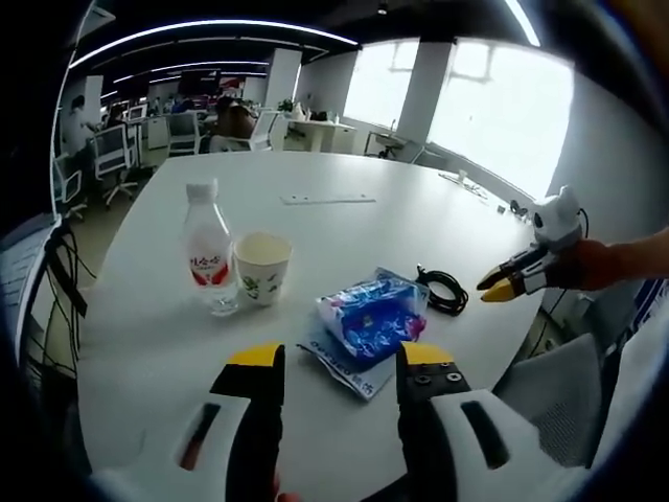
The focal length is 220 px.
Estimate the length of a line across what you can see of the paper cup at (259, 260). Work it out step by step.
Real size ≈ 8.7 cm
Opposite edges: (249, 297), (267, 233)
Size in pixels = √((267 − 249)² + (297 − 233)²) = 66 px
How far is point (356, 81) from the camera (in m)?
3.695
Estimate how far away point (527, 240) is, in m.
0.848
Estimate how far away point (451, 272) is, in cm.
44.9
